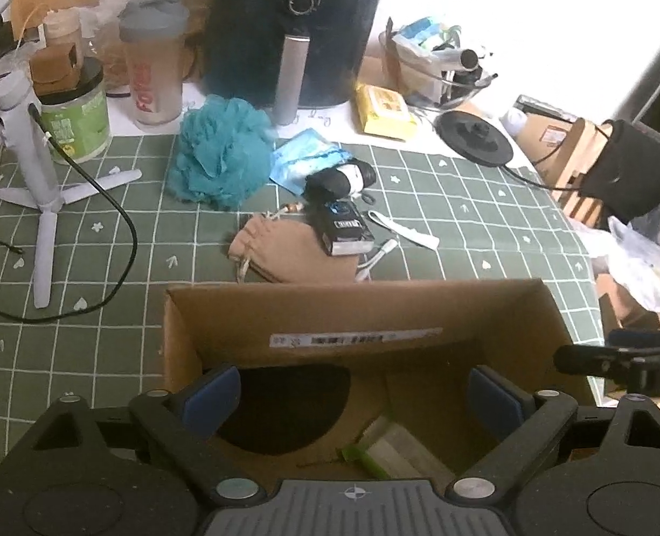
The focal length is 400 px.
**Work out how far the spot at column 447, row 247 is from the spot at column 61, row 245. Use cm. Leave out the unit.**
47.3

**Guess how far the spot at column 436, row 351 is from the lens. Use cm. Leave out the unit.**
33.7

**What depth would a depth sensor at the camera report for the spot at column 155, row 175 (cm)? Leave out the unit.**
46.7

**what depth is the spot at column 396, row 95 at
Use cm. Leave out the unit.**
64.0

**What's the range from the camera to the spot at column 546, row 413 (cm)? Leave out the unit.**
8.1

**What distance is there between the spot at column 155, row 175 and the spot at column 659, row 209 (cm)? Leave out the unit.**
89.5

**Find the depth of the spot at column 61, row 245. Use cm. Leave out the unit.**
38.0

